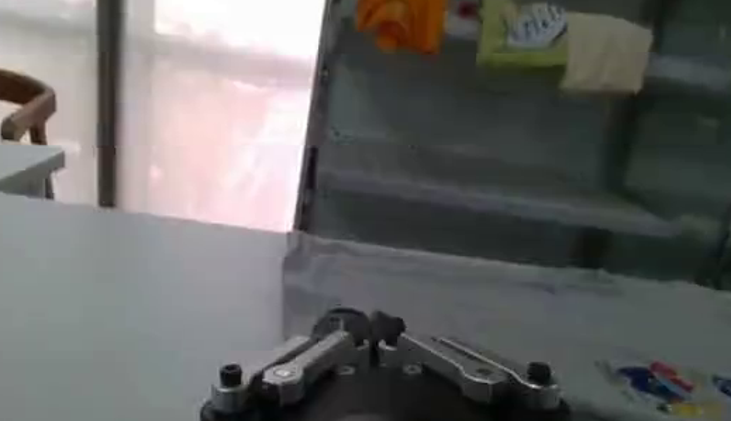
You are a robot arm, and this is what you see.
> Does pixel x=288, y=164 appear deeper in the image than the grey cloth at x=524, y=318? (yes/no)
Yes
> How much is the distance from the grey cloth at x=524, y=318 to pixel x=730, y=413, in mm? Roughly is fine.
153mm or so.
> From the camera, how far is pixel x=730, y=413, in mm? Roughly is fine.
That's 353mm.
